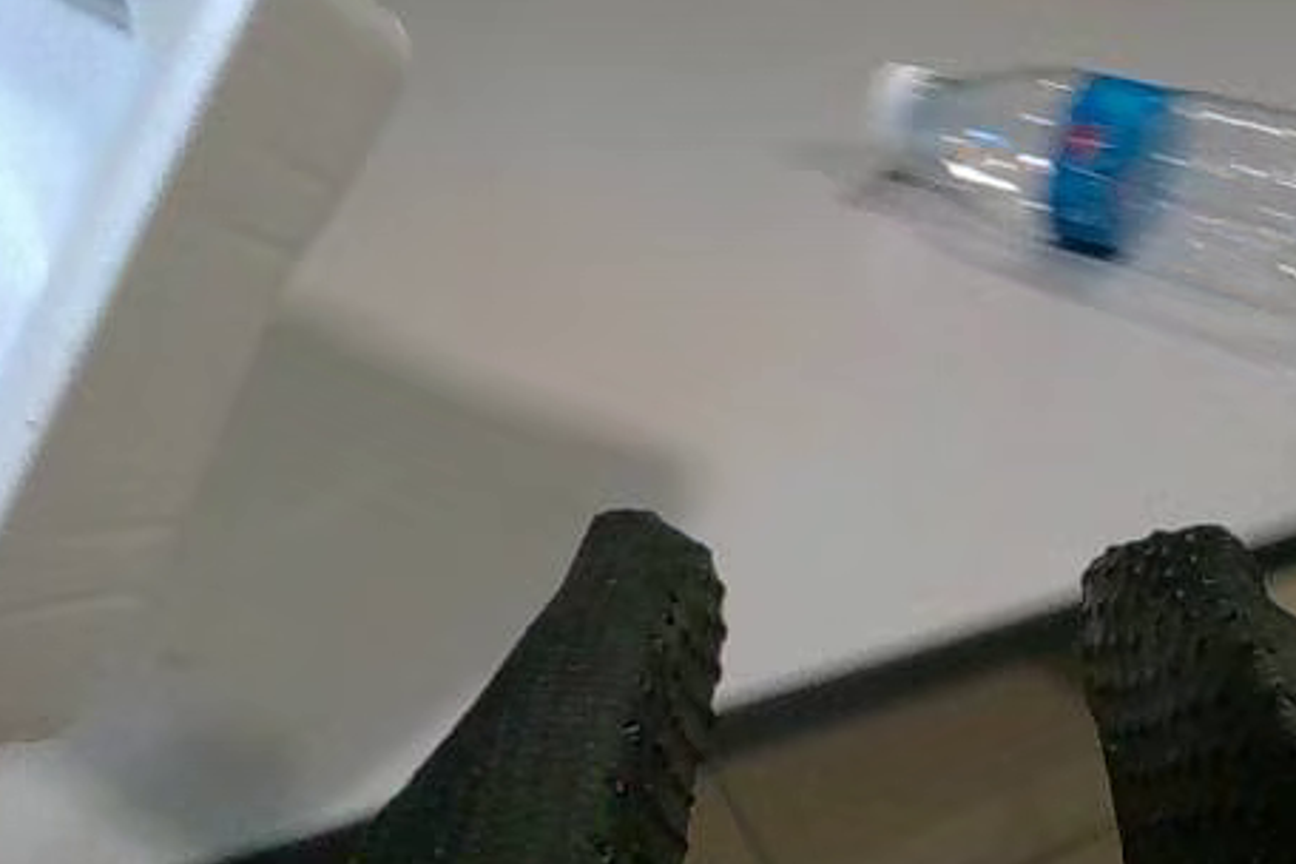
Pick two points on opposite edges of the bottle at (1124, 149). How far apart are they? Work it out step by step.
Physical size: about 4.7 cm
Edges: (1099, 255), (1140, 84)
Size in pixels = sqrt((1140 - 1099)^2 + (255 - 84)^2) = 176 px
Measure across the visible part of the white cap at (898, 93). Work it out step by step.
Physical size: about 2.4 cm
Edges: (876, 136), (913, 66)
Size in pixels = sqrt((913 - 876)^2 + (136 - 66)^2) = 79 px
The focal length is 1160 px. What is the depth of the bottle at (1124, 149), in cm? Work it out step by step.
Distance from the camera = focal length * physical size / size in pixels = 1160 * 4.7 / 176 = 31.0 cm
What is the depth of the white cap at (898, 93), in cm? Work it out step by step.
Distance from the camera = focal length * physical size / size in pixels = 1160 * 2.4 / 79 = 35.2 cm
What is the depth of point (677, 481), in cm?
24.7
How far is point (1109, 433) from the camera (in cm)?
27.2
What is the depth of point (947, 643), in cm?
21.7
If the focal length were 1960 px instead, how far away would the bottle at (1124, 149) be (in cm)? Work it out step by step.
Distance from the camera = focal length * physical size / size in pixels = 1960 * 4.7 / 176 = 52.3 cm
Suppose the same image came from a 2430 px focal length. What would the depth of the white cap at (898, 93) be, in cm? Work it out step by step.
Distance from the camera = focal length * physical size / size in pixels = 2430 * 2.4 / 79 = 73.8 cm
